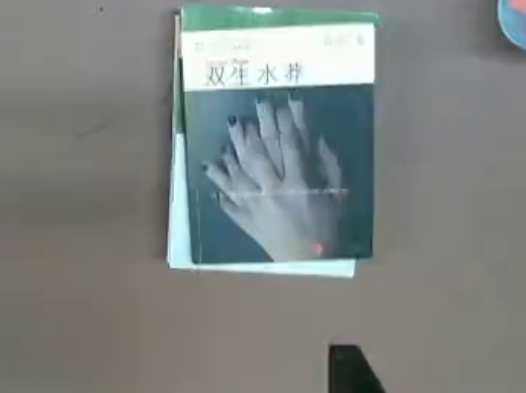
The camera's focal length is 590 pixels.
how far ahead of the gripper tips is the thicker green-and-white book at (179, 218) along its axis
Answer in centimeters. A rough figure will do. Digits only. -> 38
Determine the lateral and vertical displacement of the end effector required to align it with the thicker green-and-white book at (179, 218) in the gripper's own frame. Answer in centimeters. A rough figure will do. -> 1 to the left / 6 down
